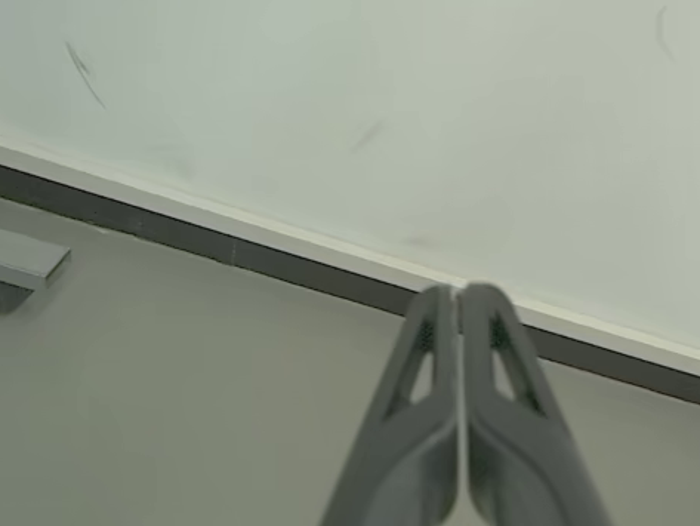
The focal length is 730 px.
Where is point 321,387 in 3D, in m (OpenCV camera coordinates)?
(-0.024, 0.115, 0.682)

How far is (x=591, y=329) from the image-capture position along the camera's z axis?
71.3cm

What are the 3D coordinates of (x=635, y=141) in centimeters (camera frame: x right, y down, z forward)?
(24.4, -10.4, 59.2)

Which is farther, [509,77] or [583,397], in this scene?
[583,397]

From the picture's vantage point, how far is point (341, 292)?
0.762 m

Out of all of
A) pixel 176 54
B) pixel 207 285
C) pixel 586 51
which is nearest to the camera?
pixel 586 51

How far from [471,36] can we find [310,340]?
1.074 feet

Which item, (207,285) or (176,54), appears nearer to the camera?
(176,54)

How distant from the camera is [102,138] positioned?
2.359 feet

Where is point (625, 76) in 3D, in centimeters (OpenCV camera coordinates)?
(22.3, -15.2, 56.1)

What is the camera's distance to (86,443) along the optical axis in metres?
0.599

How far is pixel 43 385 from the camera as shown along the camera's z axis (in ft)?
2.068

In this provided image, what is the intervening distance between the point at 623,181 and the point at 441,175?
164mm

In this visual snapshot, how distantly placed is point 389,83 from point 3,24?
0.347 m

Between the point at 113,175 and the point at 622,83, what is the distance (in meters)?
0.486

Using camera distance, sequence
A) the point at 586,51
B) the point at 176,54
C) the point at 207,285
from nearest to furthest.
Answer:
the point at 586,51, the point at 176,54, the point at 207,285

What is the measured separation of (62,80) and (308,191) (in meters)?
0.243

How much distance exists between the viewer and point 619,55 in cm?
55.2

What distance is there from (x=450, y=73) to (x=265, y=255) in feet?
0.905

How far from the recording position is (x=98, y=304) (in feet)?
2.312

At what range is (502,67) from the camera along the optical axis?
582mm

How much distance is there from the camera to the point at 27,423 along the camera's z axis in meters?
0.604
